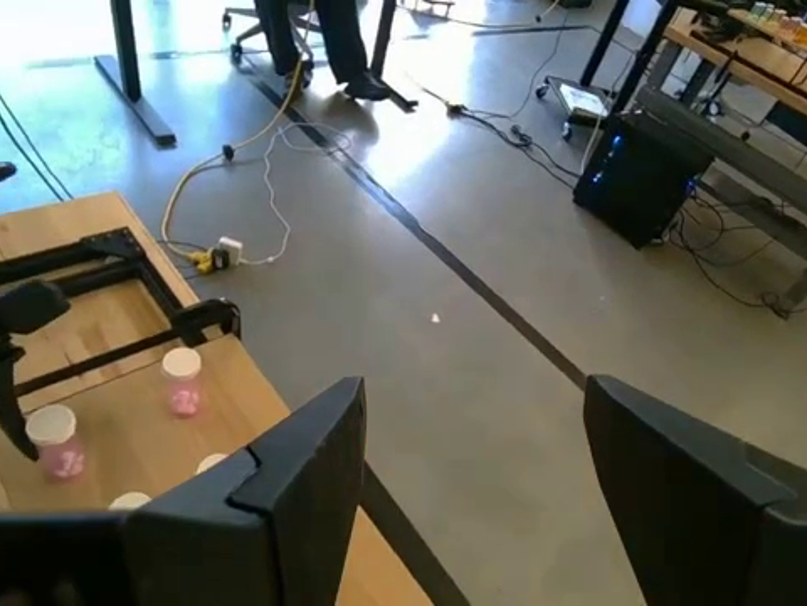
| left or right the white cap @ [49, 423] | left |
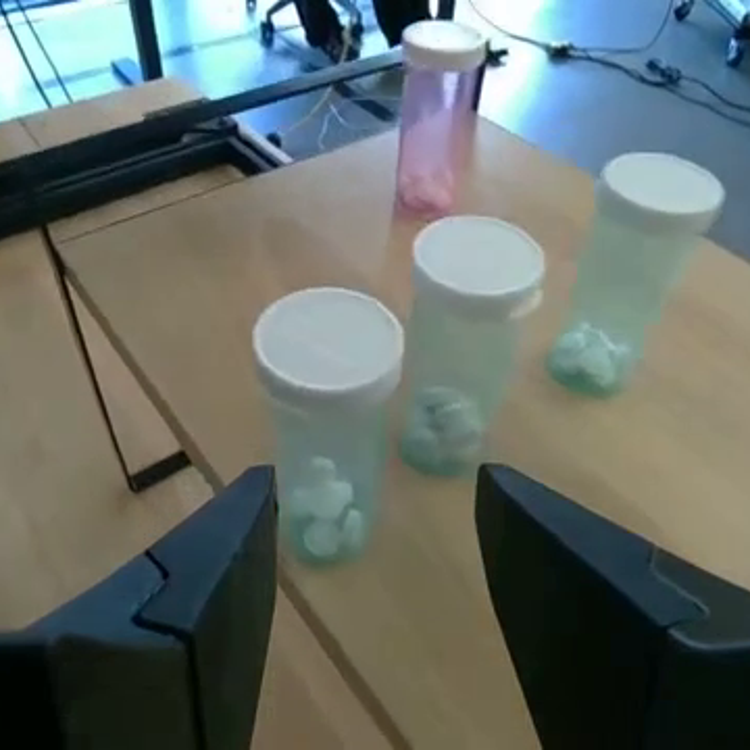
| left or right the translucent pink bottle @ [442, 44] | right |
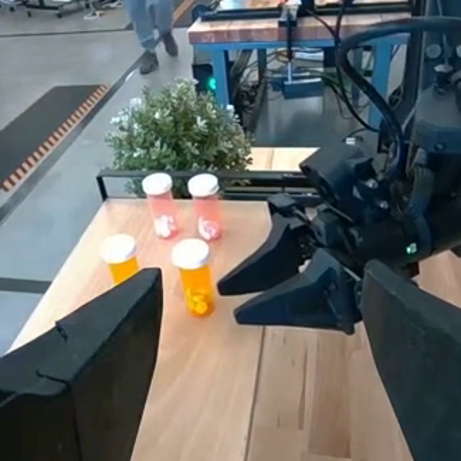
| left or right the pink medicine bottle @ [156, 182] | left |
